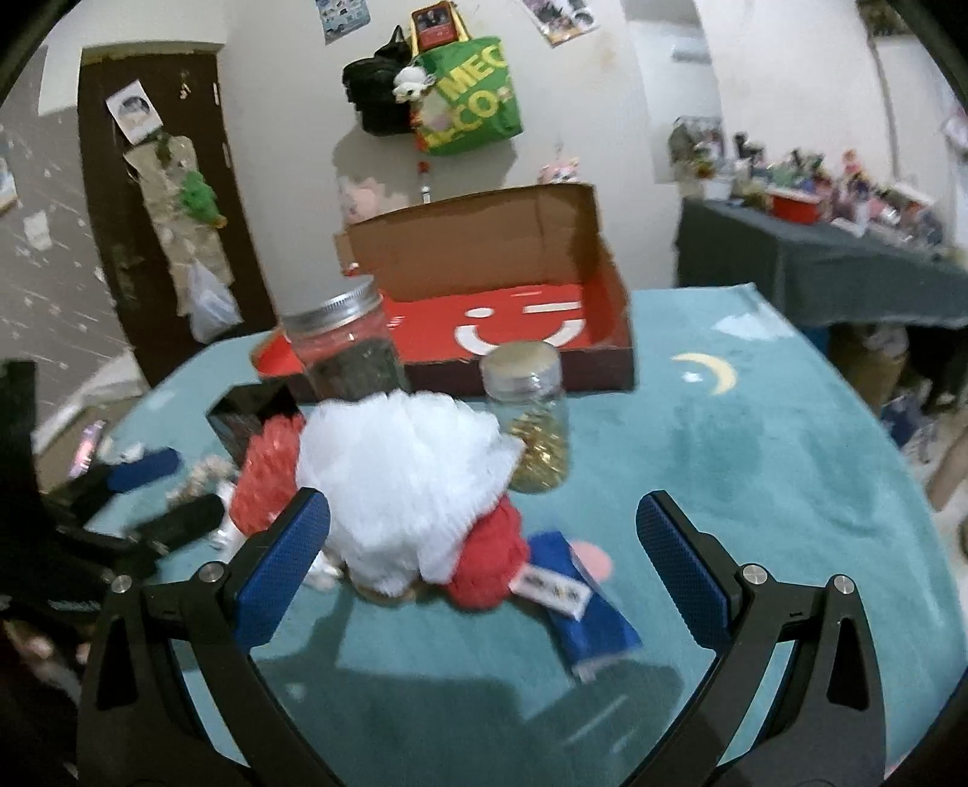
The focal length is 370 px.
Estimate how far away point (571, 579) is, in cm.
14.3
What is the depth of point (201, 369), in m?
0.54
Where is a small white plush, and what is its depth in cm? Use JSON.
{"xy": [411, 83], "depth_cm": 82.9}
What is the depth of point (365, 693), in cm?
11.8
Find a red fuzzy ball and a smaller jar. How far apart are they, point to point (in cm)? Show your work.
Red fuzzy ball: pixel (495, 553), depth ≈ 14.9 cm
Smaller jar: pixel (522, 373), depth ≈ 17.5 cm
Difference in the image plane ≈ 7.9 cm
Depth difference = 17.5 - 14.9 = 2.6 cm
Total distance = sqrt(difference in the image plane^2 + depth difference^2) = sqrt(7.9^2 + 2.6^2) = 8.3 cm
